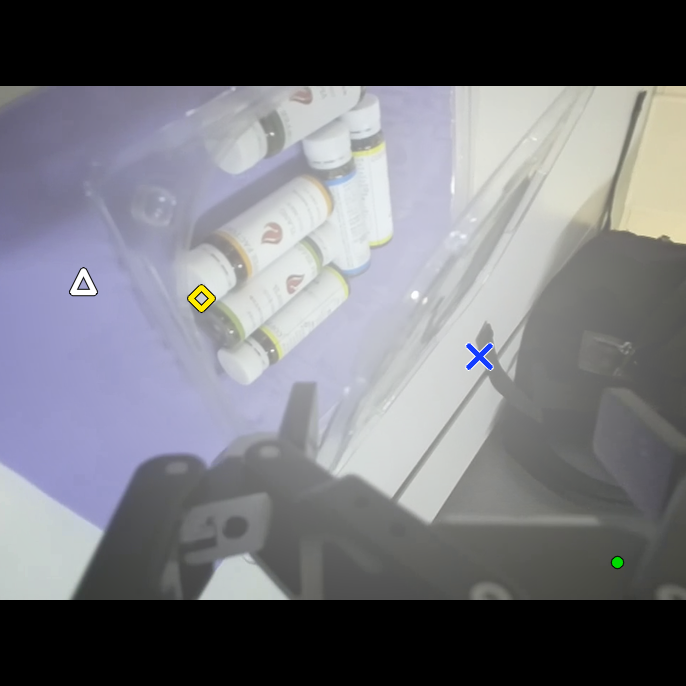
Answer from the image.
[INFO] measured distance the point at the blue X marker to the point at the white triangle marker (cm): 50.3
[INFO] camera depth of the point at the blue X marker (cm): 62.4
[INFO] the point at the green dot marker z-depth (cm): 8.5
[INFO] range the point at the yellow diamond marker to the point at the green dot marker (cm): 17.8
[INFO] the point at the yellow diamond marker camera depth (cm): 21.9
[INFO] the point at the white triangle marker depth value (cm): 19.4
